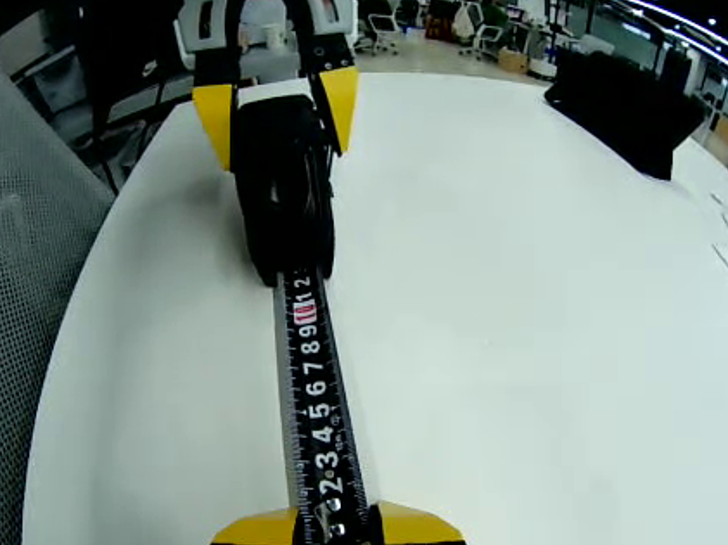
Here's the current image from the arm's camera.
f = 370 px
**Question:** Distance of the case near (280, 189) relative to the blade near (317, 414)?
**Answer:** ~9.7 centimeters

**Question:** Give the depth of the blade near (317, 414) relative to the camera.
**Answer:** ~13.1 centimeters

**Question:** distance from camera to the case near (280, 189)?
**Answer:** ~15.9 centimeters

